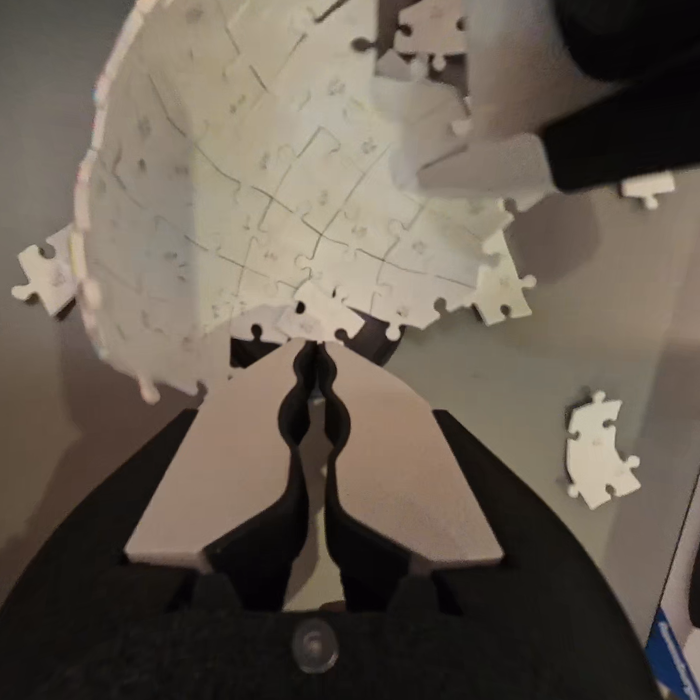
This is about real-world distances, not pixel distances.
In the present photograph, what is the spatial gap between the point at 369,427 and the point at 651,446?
0.210 meters

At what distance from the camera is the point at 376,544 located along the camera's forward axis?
0.064m

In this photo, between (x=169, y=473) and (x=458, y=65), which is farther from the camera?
(x=458, y=65)

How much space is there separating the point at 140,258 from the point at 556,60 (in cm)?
10.3

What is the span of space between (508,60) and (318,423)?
136 mm

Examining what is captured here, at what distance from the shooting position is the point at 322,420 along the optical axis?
0.574 ft

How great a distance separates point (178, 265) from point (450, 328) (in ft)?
0.409

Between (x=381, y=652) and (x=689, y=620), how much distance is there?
0.265 meters

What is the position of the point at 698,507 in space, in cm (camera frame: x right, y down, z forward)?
(19.0, 8.8, 22.6)

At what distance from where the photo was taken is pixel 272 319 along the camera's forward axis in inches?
6.21

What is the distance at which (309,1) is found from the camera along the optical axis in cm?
10.3

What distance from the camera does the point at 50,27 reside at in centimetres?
14.4

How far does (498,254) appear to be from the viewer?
14.3 cm

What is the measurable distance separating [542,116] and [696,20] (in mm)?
28

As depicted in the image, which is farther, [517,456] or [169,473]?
[517,456]

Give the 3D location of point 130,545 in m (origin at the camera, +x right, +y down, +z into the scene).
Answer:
(-0.037, 0.032, 0.059)

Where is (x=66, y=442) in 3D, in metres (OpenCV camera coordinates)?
(-0.116, 0.038, 0.146)

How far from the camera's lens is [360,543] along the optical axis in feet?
0.218

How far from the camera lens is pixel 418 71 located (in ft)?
0.414

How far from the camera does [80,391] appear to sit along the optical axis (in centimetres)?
14.8
